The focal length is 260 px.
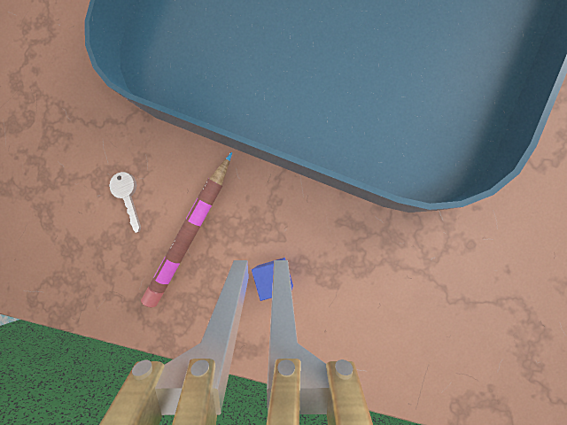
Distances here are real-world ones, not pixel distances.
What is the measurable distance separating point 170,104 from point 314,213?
0.477ft

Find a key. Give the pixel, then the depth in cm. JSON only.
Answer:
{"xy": [126, 193], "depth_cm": 20.7}

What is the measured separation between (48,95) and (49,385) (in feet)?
1.54

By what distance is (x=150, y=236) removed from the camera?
0.21 meters

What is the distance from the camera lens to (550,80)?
154 mm

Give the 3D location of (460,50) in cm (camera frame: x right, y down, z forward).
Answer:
(12.6, -11.6, 18.5)

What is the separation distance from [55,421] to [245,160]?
47.1 cm

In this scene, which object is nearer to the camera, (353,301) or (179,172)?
(353,301)

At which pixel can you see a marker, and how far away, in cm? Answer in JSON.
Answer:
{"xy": [185, 235], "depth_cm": 19.1}

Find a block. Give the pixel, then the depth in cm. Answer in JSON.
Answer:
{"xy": [265, 279], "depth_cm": 17.3}

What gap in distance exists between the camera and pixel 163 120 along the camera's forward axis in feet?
0.69

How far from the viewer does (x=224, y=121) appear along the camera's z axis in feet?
0.66

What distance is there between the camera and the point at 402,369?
7.09 inches

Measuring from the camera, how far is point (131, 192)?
20.7 cm

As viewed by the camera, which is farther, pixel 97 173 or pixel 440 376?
pixel 97 173

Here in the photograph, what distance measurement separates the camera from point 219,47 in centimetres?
20.6

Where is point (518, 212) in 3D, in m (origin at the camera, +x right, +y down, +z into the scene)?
(0.162, 0.000, 0.177)

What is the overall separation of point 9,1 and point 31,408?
1.677ft

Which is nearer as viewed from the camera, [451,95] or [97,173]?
[451,95]

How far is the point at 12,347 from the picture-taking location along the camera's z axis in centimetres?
49.8
